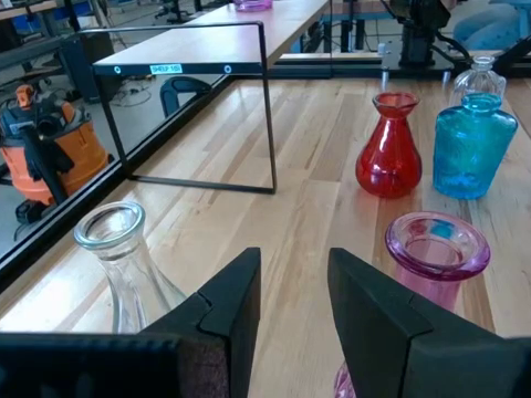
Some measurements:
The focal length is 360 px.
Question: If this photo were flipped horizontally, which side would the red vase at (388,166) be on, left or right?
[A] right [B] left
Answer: [B] left

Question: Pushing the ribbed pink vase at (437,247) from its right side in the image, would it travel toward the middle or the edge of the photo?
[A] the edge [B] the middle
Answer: [B] the middle

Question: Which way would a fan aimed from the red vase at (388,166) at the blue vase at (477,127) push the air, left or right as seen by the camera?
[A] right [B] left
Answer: [A] right

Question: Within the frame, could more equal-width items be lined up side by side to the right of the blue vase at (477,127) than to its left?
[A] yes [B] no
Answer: [B] no

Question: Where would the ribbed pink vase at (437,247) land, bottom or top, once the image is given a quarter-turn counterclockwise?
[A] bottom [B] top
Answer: [B] top

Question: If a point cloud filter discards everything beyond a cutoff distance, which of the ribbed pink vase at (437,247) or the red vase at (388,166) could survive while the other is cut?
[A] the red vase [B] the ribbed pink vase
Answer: [B] the ribbed pink vase

